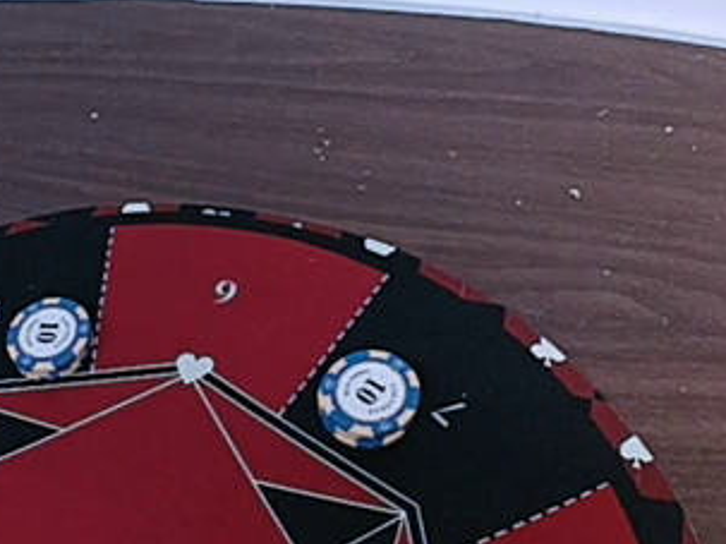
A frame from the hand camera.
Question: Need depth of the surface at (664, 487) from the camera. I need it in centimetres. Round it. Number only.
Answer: 31

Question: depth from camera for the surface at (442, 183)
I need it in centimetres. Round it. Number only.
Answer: 42

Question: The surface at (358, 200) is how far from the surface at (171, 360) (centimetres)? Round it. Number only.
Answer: 13

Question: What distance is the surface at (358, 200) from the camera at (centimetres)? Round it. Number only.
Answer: 41

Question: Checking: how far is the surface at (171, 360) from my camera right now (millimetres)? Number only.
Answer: 347

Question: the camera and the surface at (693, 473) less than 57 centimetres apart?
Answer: yes

